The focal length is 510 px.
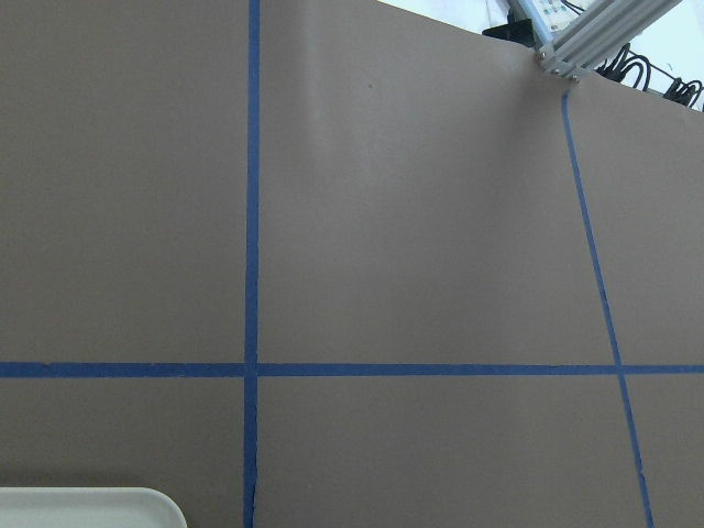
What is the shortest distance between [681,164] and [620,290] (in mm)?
274

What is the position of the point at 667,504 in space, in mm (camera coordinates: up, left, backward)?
(-243, -321, -519)

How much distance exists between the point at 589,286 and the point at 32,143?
54.1 centimetres

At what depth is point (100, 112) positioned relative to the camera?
390 millimetres

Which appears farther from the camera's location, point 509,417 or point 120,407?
point 509,417

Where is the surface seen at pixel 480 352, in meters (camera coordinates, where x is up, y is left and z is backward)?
(-0.080, -0.119, -0.476)

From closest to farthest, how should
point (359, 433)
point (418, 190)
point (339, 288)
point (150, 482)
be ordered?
point (150, 482), point (359, 433), point (339, 288), point (418, 190)

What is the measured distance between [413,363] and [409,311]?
4.6 cm

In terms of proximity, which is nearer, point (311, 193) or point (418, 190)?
point (311, 193)

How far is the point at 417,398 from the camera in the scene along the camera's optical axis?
1.420 feet

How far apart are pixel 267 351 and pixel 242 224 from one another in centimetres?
10.4

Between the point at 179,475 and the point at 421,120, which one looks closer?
the point at 179,475

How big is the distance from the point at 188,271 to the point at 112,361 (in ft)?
0.268

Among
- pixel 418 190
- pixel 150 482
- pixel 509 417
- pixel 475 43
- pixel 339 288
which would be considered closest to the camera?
pixel 150 482

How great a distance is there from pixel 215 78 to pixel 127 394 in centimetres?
27.0

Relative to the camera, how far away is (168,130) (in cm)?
41.0

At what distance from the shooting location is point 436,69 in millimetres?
564

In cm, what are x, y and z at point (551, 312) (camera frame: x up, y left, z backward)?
(-4.8, -20.6, -52.9)

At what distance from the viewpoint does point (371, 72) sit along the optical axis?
522 mm

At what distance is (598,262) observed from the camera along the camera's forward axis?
1.920 feet

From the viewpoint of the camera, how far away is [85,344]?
0.339 meters

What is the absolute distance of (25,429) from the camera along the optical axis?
311mm

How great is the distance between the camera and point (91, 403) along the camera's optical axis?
331 millimetres
